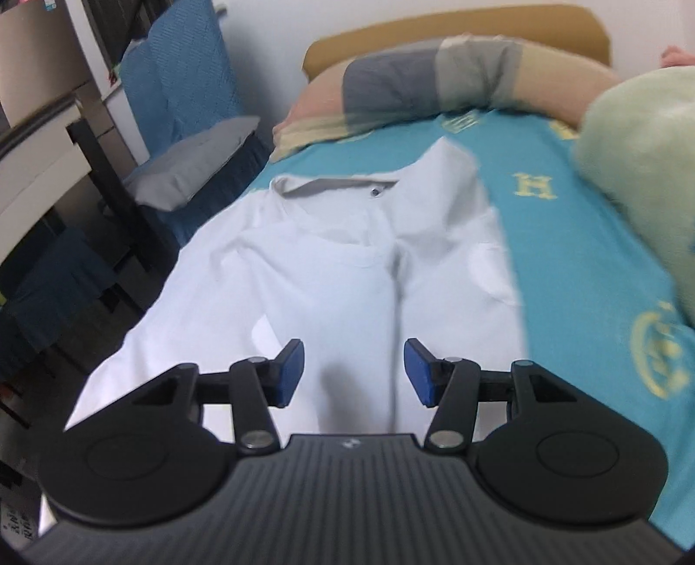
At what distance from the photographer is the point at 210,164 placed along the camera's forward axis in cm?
67.5

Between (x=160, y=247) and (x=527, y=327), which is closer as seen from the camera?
(x=527, y=327)

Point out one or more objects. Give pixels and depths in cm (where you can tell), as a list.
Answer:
- green blanket (643,174)
- teal printed bedsheet (560,244): 18.0 cm

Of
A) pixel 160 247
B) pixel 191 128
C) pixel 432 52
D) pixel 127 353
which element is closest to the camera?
pixel 127 353

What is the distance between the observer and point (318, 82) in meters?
0.48

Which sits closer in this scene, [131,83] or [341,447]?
[341,447]

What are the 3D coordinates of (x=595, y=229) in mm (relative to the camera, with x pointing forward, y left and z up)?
(177, -168, 32)

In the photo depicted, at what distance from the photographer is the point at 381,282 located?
199mm

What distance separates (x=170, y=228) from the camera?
68.9 centimetres

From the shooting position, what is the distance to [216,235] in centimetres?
34.4

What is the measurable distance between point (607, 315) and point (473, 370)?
111mm

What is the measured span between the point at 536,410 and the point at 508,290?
0.12 m

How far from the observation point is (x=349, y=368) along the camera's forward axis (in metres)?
0.17

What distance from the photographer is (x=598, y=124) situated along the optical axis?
197 mm

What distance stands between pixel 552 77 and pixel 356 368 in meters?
0.47

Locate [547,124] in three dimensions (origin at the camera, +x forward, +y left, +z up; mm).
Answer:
(340, -259, 201)

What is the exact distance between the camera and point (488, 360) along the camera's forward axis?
0.485ft

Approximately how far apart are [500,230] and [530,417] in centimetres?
17.6
